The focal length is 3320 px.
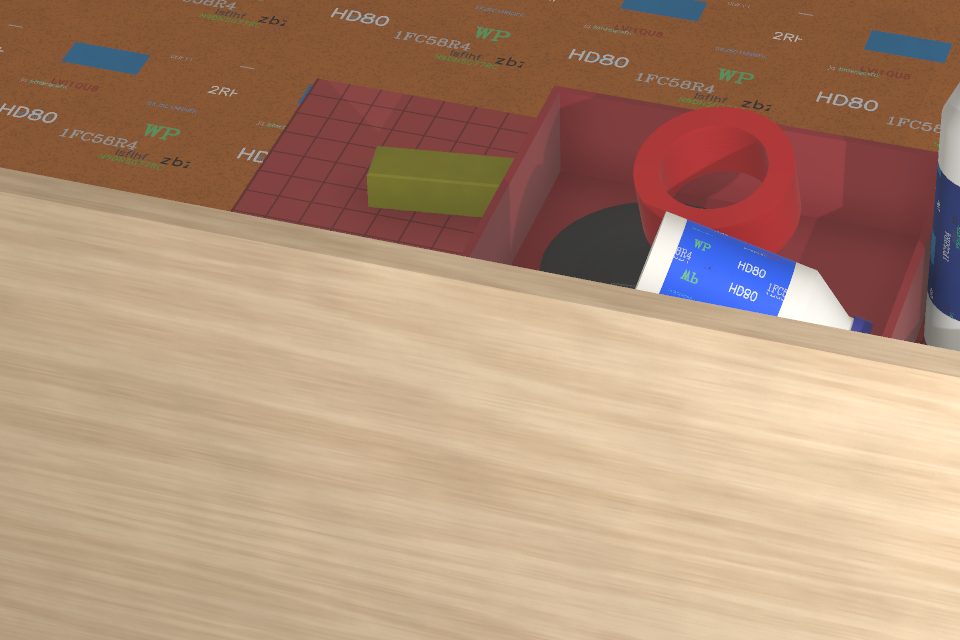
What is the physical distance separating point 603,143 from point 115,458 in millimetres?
657

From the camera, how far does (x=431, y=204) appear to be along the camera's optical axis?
2422mm

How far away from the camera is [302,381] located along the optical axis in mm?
1798

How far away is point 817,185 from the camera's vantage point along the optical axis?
2.392 meters

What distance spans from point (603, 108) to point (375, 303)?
69.7cm

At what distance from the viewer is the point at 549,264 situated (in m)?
2.348

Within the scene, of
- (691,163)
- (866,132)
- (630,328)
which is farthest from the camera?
(866,132)

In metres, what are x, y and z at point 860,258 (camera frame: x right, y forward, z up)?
(0.272, 2.371, 0.044)

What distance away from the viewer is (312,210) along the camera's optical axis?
243.4cm

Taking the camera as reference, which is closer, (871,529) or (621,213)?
(871,529)

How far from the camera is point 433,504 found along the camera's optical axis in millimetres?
1822

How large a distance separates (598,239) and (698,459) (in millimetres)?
653

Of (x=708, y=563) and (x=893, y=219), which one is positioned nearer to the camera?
(x=708, y=563)

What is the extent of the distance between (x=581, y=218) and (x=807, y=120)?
1761mm

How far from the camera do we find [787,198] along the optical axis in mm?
2263

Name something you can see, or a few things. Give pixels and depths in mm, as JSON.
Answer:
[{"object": "block", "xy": [434, 181], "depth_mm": 2408}]

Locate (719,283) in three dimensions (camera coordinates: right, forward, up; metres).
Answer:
(0.159, 2.199, 0.024)

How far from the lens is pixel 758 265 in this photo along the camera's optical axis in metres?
2.206
